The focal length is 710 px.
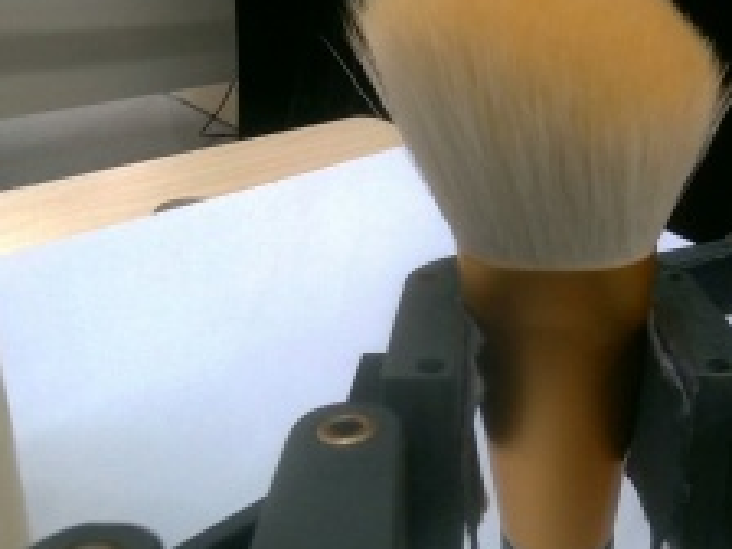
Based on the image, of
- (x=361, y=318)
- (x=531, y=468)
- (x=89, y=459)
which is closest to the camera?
(x=531, y=468)

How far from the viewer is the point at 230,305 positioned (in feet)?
1.221

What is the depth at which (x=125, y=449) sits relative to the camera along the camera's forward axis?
288 mm

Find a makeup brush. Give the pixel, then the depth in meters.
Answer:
(547, 207), 0.074 meters

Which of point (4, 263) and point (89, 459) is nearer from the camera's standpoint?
point (89, 459)

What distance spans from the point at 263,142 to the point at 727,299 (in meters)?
0.452

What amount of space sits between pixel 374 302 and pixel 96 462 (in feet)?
0.522

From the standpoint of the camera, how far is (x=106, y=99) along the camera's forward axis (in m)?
1.621

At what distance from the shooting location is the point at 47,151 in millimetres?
1693

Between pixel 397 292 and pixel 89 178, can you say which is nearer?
pixel 397 292

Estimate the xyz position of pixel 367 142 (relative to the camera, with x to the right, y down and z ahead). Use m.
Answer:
(0.003, -0.115, 0.624)

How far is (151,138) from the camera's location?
188.8 centimetres

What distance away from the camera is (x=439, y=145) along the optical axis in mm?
78

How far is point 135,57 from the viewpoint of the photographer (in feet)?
5.309

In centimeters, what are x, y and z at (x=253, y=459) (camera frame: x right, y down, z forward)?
(-4.3, 7.3, 28.9)

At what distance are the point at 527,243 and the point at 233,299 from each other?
311mm

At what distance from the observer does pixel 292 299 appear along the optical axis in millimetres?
383
